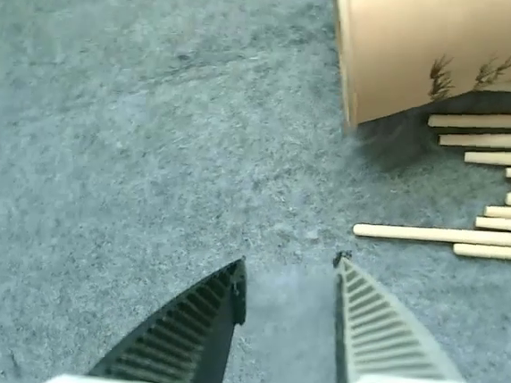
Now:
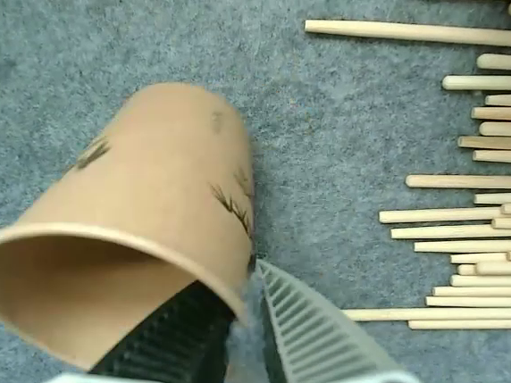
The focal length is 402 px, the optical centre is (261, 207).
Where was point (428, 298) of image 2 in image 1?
[478, 219]
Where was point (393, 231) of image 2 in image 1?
[441, 137]
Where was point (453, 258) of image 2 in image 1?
[508, 172]
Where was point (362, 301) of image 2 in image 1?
[402, 219]
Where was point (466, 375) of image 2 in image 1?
out of view
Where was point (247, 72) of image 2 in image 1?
out of view
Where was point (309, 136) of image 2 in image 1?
hidden
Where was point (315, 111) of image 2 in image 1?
hidden
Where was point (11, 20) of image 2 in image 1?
out of view
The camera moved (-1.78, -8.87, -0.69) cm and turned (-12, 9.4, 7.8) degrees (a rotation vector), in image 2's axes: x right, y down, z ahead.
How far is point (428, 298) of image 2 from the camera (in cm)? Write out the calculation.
In image 1: (478, 219)
Lens distortion: small
Without the rotation = (478, 219) rotated by (12, -9.4, -7.8) degrees = (397, 112)
Parallax in y = 112 - 298 = -186 px
Pixels from centre = 112 - 207 = -95 px
Depth = (focal length * move down - pixels from centre * move ahead) / parallax = (402 * (-8.87) - (-95) * (-0.69)) / (-186) = (-3565.74 - 65.55) / (-186) = -3631.29 / (-186) = 19.5 cm
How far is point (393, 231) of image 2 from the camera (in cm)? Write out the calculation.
In image 1: (441, 137)
Lens distortion: small
Without the rotation = (441, 137) rotated by (12, -9.4, -7.8) degrees = (359, 32)
Parallax in y = 32 - 231 = -199 px
Pixels from centre = 32 - 207 = -175 px
Depth = (focal length * move down - pixels from centre * move ahead) / parallax = (402 * (-8.87) - (-175) * (-0.69)) / (-199) = (-3565.74 - 120.75) / (-199) = -3686.49 / (-199) = 18.5 cm
